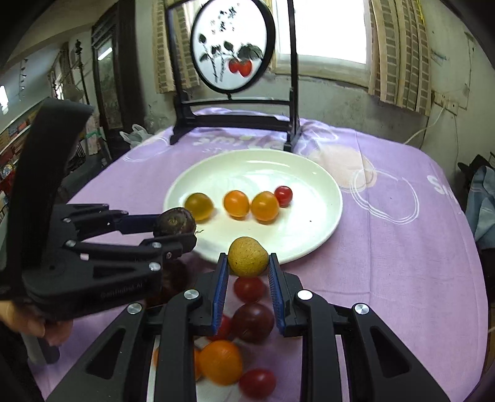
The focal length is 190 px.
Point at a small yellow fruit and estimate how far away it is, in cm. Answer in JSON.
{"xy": [248, 258], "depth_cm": 11.0}
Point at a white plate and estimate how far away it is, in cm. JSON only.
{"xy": [301, 226], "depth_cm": 24.5}
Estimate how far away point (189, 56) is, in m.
0.821
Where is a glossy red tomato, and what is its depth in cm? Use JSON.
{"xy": [250, 289], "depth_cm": 17.4}
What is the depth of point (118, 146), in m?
1.411
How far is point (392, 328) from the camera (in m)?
0.131
